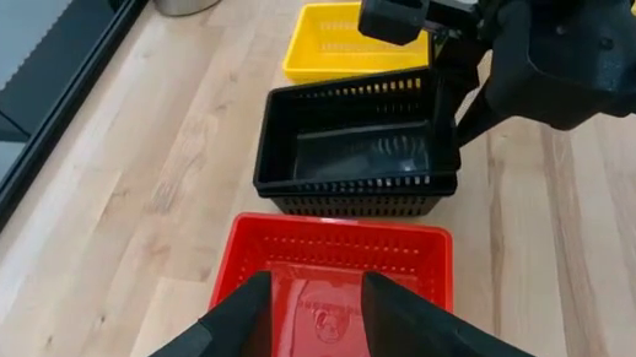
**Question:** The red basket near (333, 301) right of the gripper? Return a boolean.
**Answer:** true

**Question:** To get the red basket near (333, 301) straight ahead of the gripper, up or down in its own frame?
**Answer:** down

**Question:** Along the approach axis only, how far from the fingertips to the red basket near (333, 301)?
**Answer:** 179 millimeters

